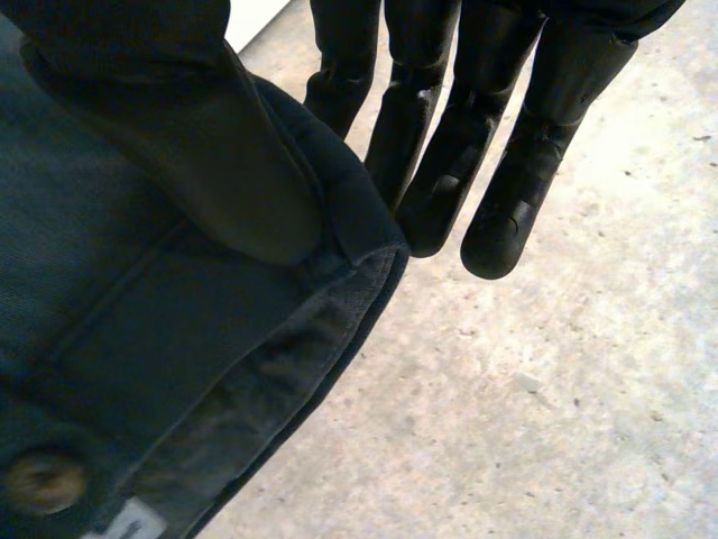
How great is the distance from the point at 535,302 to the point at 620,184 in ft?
0.83

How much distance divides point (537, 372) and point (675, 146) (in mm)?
452

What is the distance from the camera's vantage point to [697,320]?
26.10 inches

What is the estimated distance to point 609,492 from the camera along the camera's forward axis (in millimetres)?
626

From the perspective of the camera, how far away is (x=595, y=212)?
2.414ft

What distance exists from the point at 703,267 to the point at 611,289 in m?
0.14

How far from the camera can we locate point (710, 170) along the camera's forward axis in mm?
718

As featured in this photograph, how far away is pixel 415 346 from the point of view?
73.4 centimetres

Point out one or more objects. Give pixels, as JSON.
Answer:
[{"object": "button", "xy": [44, 482]}]

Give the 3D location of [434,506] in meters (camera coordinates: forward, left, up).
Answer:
(0.665, -0.121, -0.365)

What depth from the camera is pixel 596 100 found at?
31.16 inches

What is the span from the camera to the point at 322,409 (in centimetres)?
73.5

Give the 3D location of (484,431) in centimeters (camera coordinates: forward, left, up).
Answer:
(67.9, -19.9, -25.6)

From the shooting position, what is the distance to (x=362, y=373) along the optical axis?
73.8cm

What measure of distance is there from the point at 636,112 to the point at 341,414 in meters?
0.73
